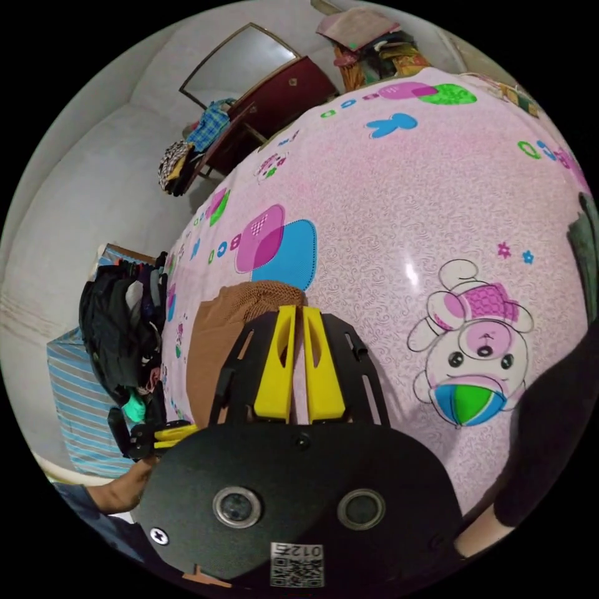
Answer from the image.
Input: In terms of depth, which comes first from the camera: the surface at (399,363) or the surface at (349,175)?
(A) the surface at (349,175)
(B) the surface at (399,363)
Output: B
Input: I'd like the distance from the camera to the surface at (301,413).
(A) 130 mm
(B) 214 mm
Output: B
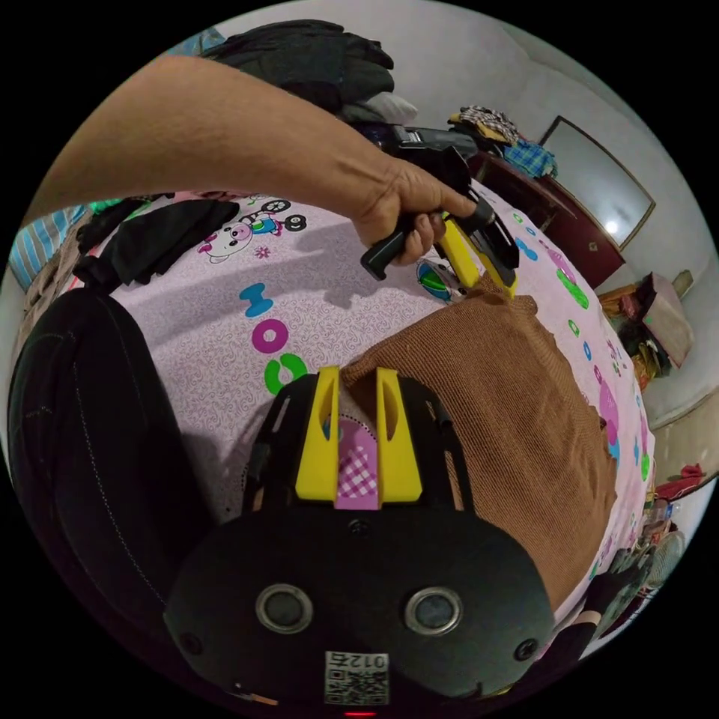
Input: In terms of depth, which comes first from the camera: the surface at (272,243) or the surface at (203,446)?
(A) the surface at (203,446)
(B) the surface at (272,243)
Output: A
Input: I'd like the distance from the camera to the surface at (499,520).
(A) 104 mm
(B) 69 mm
(C) 157 mm
Output: C
